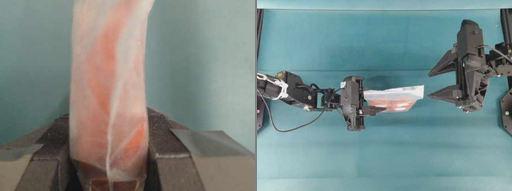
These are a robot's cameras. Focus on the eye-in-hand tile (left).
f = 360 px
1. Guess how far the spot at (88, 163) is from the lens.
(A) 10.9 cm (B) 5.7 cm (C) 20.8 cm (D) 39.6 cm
A
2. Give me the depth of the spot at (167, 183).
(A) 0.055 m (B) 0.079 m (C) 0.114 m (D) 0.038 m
B
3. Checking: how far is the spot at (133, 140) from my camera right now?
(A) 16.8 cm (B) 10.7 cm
B
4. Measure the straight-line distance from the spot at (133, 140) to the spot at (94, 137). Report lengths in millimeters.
12 mm
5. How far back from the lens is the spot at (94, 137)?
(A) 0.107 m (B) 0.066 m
A
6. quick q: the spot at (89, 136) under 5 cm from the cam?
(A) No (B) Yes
A
